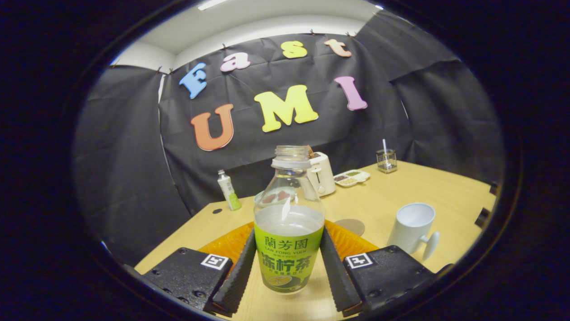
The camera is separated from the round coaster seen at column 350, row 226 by 28.4 cm.
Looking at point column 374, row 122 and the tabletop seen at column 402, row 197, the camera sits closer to the tabletop seen at column 402, row 197.
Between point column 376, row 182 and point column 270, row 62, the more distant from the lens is point column 270, row 62.
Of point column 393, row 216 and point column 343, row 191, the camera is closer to point column 393, row 216.
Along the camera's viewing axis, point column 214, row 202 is 84.0 cm out.
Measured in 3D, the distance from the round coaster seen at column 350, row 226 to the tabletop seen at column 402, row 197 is 20.6 cm.
